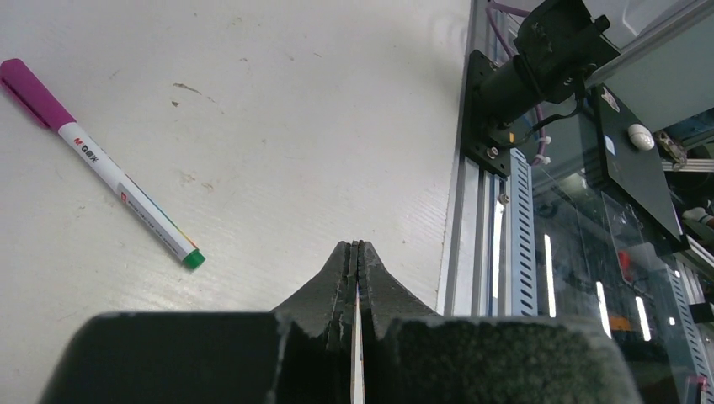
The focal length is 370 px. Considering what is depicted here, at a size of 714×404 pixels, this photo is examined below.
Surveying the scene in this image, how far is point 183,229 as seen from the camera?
208mm

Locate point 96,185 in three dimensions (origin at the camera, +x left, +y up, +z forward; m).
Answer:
(0.141, 0.010, 0.192)

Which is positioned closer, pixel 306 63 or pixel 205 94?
pixel 205 94

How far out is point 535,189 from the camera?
451 mm

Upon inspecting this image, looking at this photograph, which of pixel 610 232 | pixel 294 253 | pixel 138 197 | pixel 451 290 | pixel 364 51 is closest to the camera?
pixel 138 197

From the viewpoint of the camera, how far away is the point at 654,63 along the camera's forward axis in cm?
66.5

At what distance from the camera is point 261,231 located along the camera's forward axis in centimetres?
23.3

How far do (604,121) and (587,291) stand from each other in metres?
0.37

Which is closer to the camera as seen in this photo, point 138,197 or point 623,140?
point 138,197

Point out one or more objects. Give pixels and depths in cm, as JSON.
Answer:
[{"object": "magenta-capped pen", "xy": [109, 168], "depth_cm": 19.1}]

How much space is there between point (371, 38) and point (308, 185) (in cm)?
20.5

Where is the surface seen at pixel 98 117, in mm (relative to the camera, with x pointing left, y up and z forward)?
(150, 50, 206)

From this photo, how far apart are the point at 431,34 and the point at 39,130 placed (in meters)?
0.41

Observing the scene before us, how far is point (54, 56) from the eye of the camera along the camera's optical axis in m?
0.21

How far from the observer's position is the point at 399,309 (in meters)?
0.08

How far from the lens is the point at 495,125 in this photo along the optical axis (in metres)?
0.43

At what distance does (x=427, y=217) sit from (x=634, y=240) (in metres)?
0.43

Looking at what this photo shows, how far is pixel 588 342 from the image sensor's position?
0.03 m
